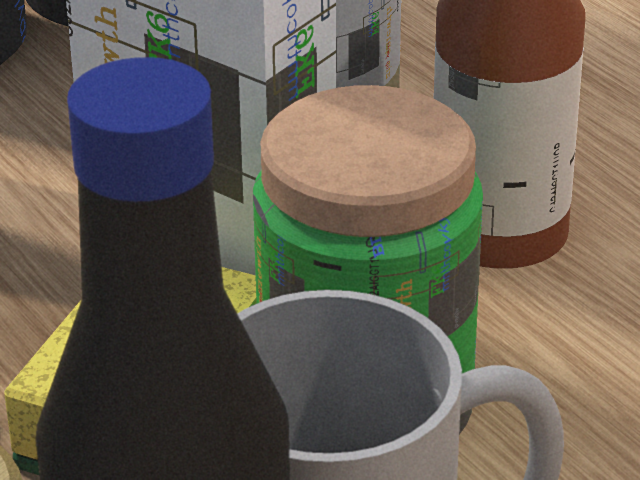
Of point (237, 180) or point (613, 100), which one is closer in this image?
point (237, 180)

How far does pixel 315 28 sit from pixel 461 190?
0.088m

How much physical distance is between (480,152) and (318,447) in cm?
17.1

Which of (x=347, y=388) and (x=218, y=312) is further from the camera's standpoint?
(x=347, y=388)

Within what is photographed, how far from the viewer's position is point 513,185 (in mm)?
740

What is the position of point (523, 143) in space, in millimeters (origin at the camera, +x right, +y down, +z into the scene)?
(73, -35, 730)

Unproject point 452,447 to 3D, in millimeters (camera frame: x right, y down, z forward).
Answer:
(35, 55, 542)

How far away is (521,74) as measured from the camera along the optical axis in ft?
2.339

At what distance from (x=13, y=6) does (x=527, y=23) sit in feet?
0.864

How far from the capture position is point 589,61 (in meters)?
0.883

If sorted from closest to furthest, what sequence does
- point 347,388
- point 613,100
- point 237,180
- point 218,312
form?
point 218,312 < point 347,388 < point 237,180 < point 613,100

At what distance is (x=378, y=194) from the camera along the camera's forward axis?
608 millimetres

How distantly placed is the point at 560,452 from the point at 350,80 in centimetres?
23.1

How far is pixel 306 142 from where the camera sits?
2.070 ft

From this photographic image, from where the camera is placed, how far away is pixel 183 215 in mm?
432

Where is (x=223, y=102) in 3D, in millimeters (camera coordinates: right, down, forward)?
(-32, -46, 679)

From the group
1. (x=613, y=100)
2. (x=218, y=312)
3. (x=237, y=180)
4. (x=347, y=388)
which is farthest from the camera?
(x=613, y=100)

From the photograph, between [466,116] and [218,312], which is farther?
[466,116]

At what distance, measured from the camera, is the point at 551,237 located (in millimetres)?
762

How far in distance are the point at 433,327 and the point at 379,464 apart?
0.054 m

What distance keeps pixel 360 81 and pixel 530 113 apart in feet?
0.272

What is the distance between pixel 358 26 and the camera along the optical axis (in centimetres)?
76.4

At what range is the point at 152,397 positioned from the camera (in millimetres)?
450
